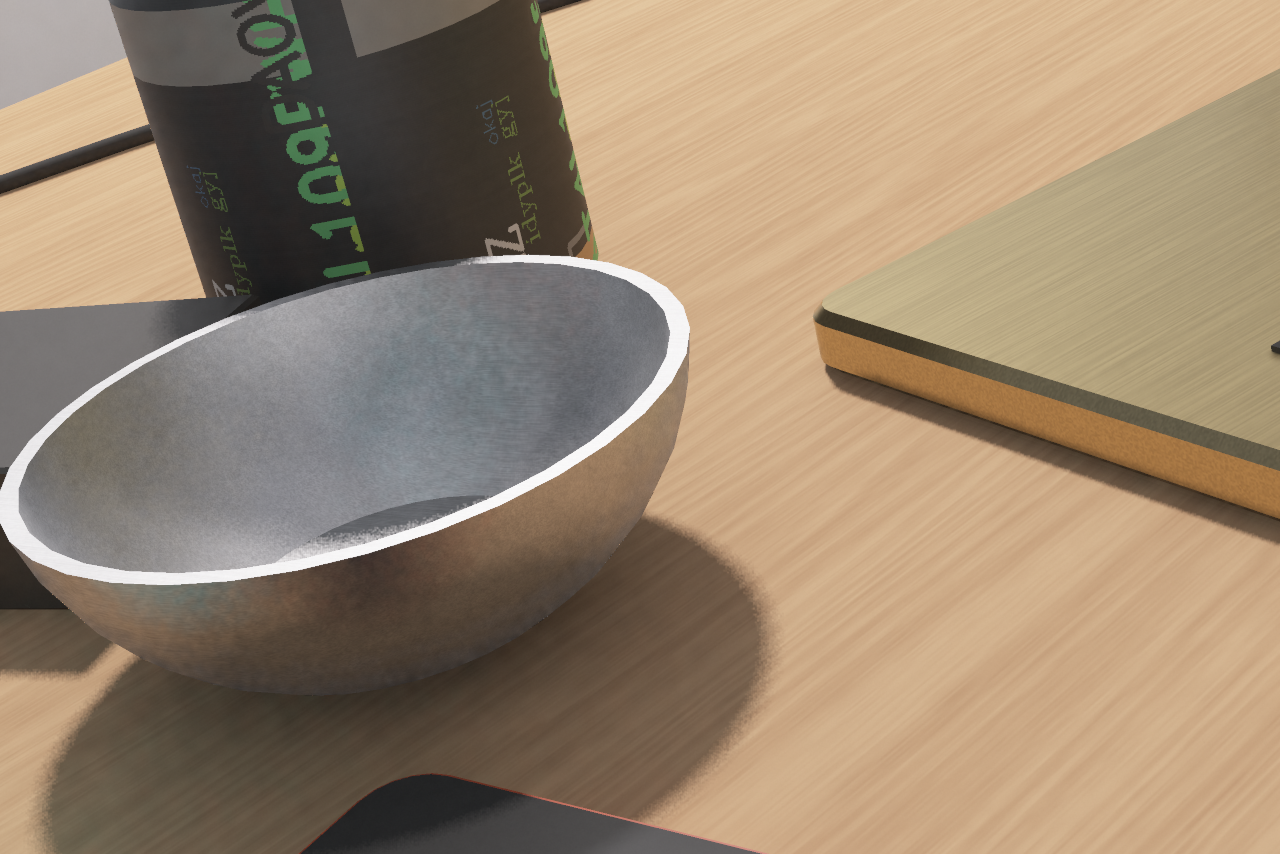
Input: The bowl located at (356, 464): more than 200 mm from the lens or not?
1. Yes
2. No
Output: 1.
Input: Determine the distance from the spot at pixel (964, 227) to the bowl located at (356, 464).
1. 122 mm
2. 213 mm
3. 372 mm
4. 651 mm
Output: 1.
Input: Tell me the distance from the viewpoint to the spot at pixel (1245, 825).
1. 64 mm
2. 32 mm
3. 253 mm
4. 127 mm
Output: 3.
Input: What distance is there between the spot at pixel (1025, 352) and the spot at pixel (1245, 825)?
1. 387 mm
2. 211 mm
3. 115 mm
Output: 3.
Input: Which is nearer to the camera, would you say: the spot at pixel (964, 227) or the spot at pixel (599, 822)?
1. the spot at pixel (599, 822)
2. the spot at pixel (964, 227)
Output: 1.
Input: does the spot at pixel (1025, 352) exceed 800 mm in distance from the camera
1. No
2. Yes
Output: 1.
